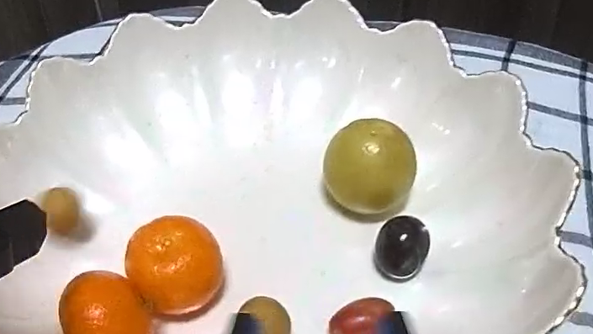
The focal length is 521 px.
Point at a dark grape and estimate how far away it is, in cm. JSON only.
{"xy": [401, 247], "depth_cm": 23.1}
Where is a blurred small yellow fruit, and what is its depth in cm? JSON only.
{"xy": [60, 210], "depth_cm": 23.5}
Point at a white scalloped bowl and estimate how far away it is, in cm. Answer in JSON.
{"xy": [225, 78], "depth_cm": 30.7}
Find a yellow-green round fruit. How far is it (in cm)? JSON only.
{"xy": [369, 165], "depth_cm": 24.3}
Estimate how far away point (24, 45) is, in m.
0.483
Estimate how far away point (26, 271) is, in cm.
21.6
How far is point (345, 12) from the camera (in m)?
0.297
